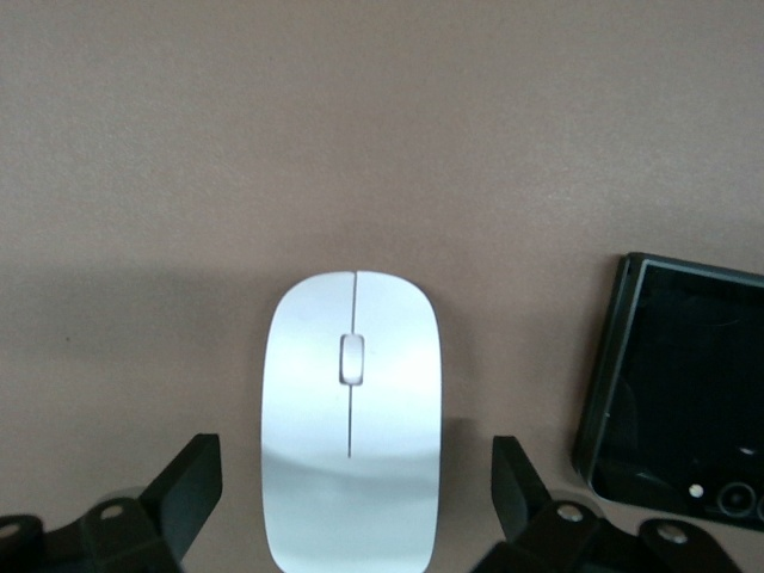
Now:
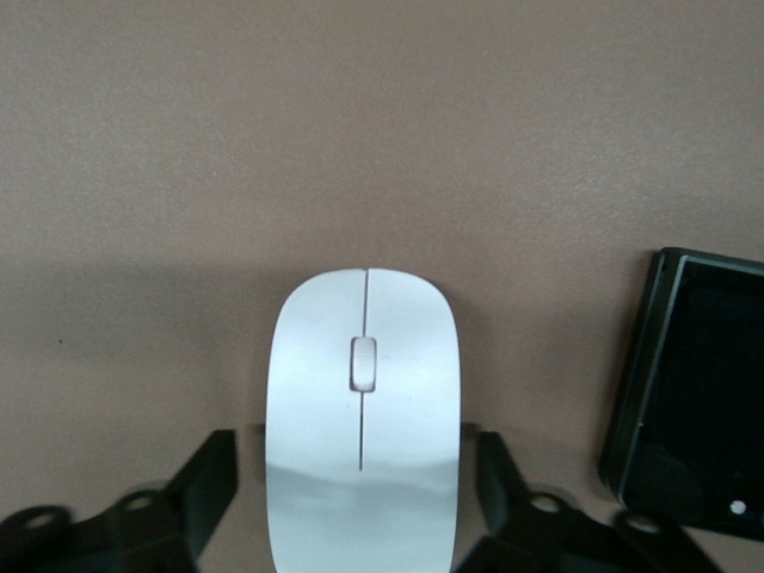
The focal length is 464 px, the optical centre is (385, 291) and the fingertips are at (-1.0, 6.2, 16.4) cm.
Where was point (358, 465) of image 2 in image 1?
[347, 453]
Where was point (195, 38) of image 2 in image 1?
[196, 57]
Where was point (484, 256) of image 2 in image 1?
[464, 259]
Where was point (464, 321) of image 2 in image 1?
[446, 320]
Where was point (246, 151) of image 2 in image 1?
[244, 161]
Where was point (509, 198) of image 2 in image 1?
[487, 206]
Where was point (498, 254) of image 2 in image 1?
[477, 258]
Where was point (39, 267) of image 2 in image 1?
[48, 269]
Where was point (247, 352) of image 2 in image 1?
[244, 349]
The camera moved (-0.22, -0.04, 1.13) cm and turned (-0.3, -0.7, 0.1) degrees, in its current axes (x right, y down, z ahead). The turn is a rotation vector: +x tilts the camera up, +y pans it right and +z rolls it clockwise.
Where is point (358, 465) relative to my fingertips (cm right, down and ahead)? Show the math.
Same point in image 1: (347, 453)
Lens distortion: small
With the camera's turn undone = (347, 453) rotated by (0.3, 0.7, -0.1) degrees = (353, 450)
Parallax in y = 450 − 465 = -15 px
Pixels from centre = 450 − 291 = 159 px
Depth = (focal length × move down − pixels from centre × move ahead) ÷ parallax = (464 × (-0.04) − 159 × 1.13) ÷ (-15) = (-18.56 − 179.67) ÷ (-15) = -198.23 ÷ (-15) = 13.2 cm
Right of the camera = (x − centre x) × depth ÷ focal length = (358 − 385) × 13.2 ÷ 464 = -0.8 cm
Down from the camera = (y − centre y) × depth ÷ focal length = (465 − 291) × 13.2 ÷ 464 = 4.9 cm
From the fingertips = (right, down, depth) − fingertips = (-0.8, 4.9, 13.2) − (-1.0, 6.2, 16.4) = (0.2, -1.3, -3.2) cm
Between the fingers? maybe
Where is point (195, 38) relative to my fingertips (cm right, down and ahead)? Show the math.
Same point in image 1: (196, 57)
Lens distortion: small
With the camera's turn undone = (196, 57) rotated by (0.3, 0.7, -0.1) degrees = (202, 55)
Parallax in y = 55 − 38 = 17 px
Pixels from centre = 55 − 291 = -236 px
Depth = (focal length × move down − pixels from centre × move ahead) ÷ parallax = (464 × (-0.04) − (-236) × 1.13) ÷ 17 = (-18.56 − (-266.68)) ÷ 17 = 248.12 ÷ 17 = 14.6 cm
Right of the camera ≈ -6.1 cm
Down from the camera ≈ -8.1 cm
From the fingertips = (right, down, depth) − fingertips = (-6.1, -8.1, 14.6) − (-1.0, 6.2, 16.4) = (-5.1, -14.3, -1.8) cm
Between the fingers? no
